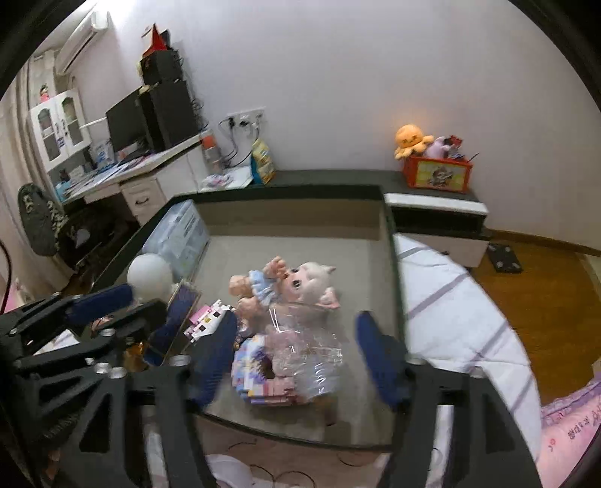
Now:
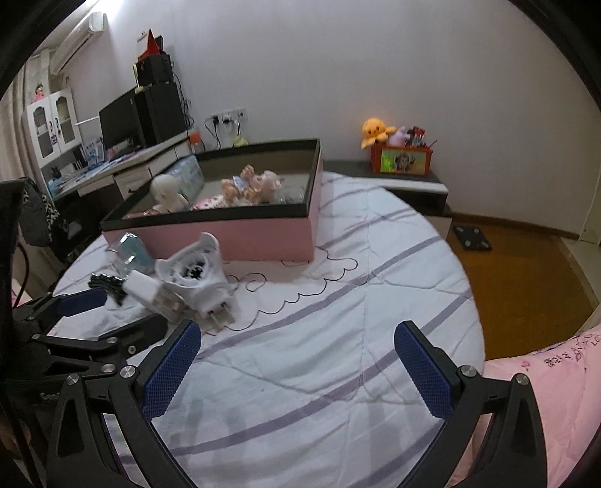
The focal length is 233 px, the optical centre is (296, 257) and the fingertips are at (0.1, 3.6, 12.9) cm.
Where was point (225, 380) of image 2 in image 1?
out of view
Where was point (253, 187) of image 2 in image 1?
[286, 297]
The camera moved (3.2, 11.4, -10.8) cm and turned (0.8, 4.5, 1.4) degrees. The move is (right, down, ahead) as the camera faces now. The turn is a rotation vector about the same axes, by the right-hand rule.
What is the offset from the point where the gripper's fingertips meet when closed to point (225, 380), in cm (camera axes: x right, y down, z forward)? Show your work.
In image 1: out of view, so can't triangulate
Depth ≈ 12.7 cm
Right of the camera ≈ -4.4 cm
Down from the camera ≈ 7.7 cm
Offset = (right, down, depth) - fingertips = (-4.4, 7.7, 12.7) - (0.1, 3.6, 12.9) = (-4.5, 4.1, -0.2) cm
Between the fingers? no
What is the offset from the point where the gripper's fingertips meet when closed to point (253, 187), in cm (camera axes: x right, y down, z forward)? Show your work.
In image 1: (286, 297)
Lens distortion: small
With the camera's turn undone = (286, 297) rotated by (-0.8, -4.5, -1.4) degrees = (269, 301)
Parallax in y = 301 - 187 = 114 px
Pixels from centre = 301 - 257 = 44 px
Depth = (focal length × move down - pixels from centre × move ahead) / parallax = (233 × 11.4 - 44 × (-10.8)) / 114 = (2656.2 - (-475.2)) / 114 = 3131.4 / 114 = 27.5 cm
Right of the camera ≈ -5.2 cm
Down from the camera ≈ -8.7 cm
Offset = (right, down, depth) - fingertips = (-5.2, -8.7, 27.5) - (0.1, 3.6, 12.9) = (-5.3, -12.3, 14.6) cm
Between the fingers? no
